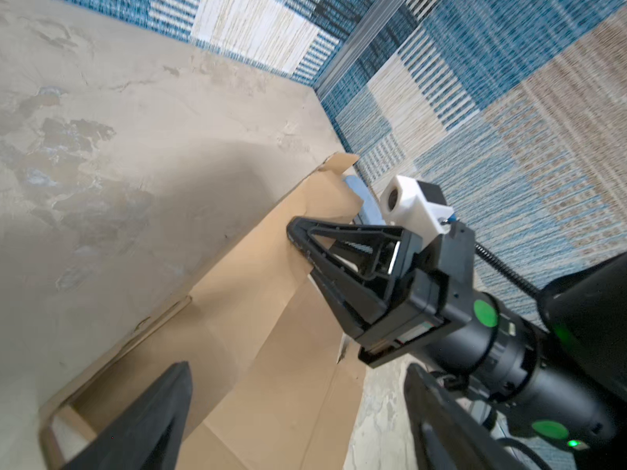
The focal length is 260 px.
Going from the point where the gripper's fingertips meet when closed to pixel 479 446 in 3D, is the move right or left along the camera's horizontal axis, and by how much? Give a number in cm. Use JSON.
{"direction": "right", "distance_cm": 4.4}

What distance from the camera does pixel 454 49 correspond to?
51.6 centimetres

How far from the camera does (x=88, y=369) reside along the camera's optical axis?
18.9 centimetres

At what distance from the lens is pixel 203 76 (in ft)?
1.35

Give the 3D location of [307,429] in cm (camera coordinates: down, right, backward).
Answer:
(19.4, -0.8, -28.8)

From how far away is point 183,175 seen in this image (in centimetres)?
31.1

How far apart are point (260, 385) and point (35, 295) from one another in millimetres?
204

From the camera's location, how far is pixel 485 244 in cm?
53.8

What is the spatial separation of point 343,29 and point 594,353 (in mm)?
674

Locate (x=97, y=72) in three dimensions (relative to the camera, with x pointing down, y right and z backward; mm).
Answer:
(-182, -258, -291)

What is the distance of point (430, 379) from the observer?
0.08 meters

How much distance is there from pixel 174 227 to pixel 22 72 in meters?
0.20

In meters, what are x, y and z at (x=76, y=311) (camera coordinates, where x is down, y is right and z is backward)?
(0.057, -0.189, -0.198)

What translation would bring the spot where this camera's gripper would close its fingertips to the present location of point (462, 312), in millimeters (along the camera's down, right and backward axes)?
(-14, 78, -36)

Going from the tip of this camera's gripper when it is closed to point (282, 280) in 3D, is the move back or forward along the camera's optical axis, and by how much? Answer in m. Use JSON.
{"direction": "forward", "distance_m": 0.075}

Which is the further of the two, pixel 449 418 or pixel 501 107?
pixel 501 107

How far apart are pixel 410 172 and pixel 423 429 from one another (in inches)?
22.99

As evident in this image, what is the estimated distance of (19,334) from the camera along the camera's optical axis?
17.3 centimetres

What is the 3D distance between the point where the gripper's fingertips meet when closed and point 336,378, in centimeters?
27.6

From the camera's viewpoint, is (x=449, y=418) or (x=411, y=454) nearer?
(x=449, y=418)

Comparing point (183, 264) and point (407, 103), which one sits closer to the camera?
point (183, 264)

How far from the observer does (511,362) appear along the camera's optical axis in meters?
0.15

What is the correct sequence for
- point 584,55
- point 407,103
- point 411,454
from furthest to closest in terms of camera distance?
point 407,103
point 584,55
point 411,454

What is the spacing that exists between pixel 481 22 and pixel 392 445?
0.66m

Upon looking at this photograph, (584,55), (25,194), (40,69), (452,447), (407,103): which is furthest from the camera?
(407,103)

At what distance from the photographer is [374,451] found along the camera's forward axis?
334 mm

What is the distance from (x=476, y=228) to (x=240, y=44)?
1.895ft
